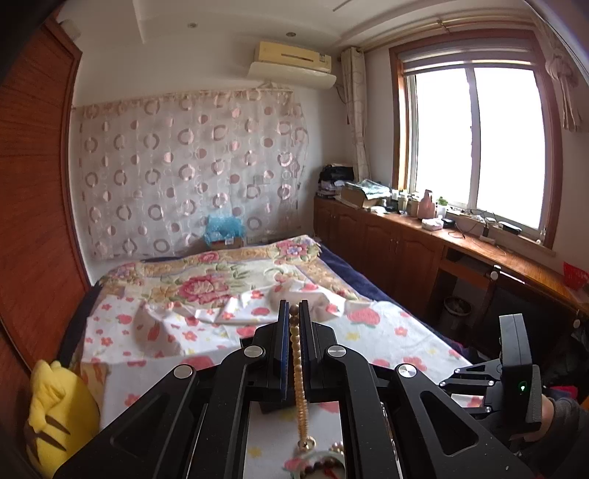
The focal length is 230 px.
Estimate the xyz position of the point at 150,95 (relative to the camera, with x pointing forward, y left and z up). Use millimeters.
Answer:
(1344, 1273, 1371)

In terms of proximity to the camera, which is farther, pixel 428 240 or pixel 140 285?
pixel 428 240

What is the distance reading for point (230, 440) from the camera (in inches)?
1.47

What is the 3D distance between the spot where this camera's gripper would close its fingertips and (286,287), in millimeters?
894

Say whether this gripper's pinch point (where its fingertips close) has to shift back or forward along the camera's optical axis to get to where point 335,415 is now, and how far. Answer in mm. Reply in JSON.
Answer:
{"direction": "forward", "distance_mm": 144}

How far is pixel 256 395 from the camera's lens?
6.3 cm

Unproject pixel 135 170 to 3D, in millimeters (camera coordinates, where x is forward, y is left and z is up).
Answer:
(1526, 1379, 697)

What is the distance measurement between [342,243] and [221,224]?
1.15m

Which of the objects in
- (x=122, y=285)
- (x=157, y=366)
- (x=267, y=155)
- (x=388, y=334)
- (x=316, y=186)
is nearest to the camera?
(x=157, y=366)

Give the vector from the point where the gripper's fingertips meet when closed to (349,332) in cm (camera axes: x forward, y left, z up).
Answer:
(32.5, -11.8, -14.0)

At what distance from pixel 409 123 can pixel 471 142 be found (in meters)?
0.66

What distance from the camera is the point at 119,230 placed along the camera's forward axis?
5.302 feet

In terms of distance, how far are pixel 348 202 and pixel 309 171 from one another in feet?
1.94

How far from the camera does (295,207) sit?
7.629 ft

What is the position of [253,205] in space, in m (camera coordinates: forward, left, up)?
(2.149, 0.396, 0.439)

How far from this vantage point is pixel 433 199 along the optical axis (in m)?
1.43

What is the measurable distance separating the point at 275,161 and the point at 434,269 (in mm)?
1673

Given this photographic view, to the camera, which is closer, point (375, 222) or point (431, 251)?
point (431, 251)

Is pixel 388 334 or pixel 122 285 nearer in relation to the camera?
pixel 388 334

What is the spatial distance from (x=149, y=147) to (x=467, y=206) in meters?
2.67

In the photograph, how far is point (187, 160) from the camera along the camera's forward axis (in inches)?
68.09

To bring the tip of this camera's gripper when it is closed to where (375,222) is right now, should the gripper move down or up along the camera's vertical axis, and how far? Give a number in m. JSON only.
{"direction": "up", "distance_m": 0.252}

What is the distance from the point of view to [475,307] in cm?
127.2

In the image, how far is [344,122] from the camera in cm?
223.2

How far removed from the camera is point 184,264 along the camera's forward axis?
51.16 inches

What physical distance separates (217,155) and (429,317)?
220.2 centimetres

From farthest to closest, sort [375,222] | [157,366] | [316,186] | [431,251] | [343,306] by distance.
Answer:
1. [316,186]
2. [375,222]
3. [431,251]
4. [343,306]
5. [157,366]
